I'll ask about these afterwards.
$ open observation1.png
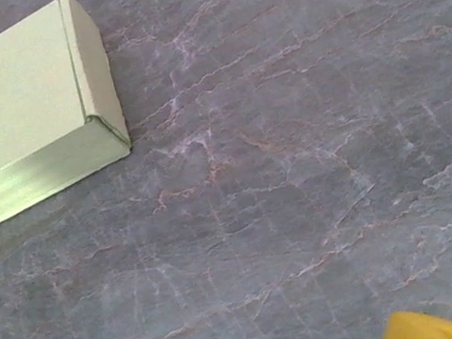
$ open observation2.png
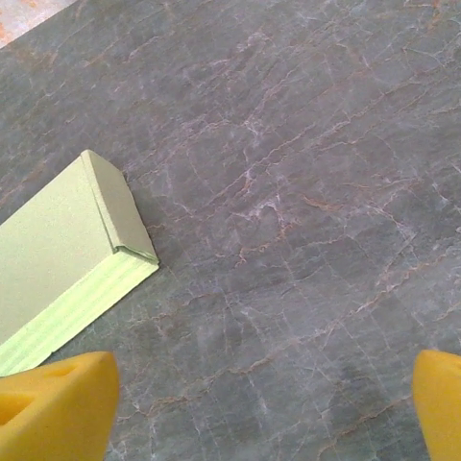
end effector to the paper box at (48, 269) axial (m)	0.149
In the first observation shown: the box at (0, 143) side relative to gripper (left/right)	left
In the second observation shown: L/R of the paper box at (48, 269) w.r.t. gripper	left
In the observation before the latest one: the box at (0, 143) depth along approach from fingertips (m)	0.169
